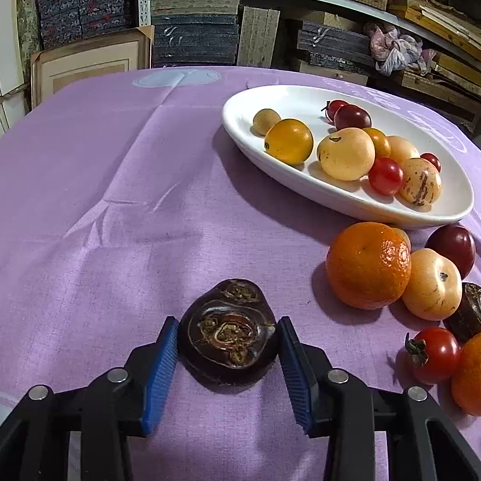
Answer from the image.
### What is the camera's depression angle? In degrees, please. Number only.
47

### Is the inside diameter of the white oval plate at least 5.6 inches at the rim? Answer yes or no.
Yes

